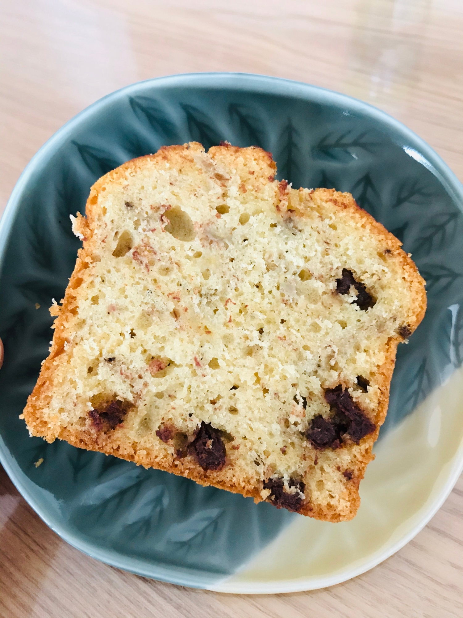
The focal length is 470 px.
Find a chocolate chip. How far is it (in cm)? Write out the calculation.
Location: (339, 421)
Opposite edges: (311, 442), (358, 407)
Size in the image = sqrt((358 - 311)^2 + (442 - 407)^2) = 59 px
Physical size: about 1.5 cm
Depth = focal length * physical size / size in the image = 470 * 1.5 / 59 = 11.9 cm
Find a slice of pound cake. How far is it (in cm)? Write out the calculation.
Location: (230, 330)
Opposite edges: (79, 259), (387, 398)
Size in the image = sqrt((387 - 79)^2 + (398 - 259)^2) = 338 px
Physical size: about 8.7 cm
Depth = focal length * physical size / size in the image = 470 * 8.7 / 338 = 12.1 cm
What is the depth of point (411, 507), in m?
0.13
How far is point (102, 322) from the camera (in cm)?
12.0
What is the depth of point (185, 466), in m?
0.12
